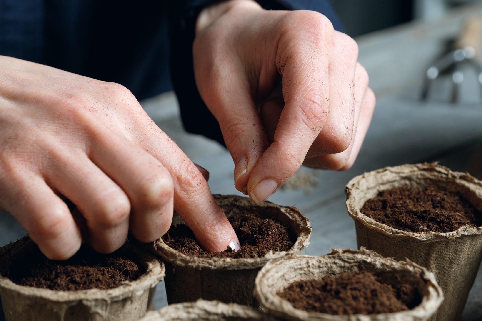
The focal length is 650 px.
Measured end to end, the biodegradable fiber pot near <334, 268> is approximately 3.1 inches.
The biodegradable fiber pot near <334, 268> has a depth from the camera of 11.4 inches.
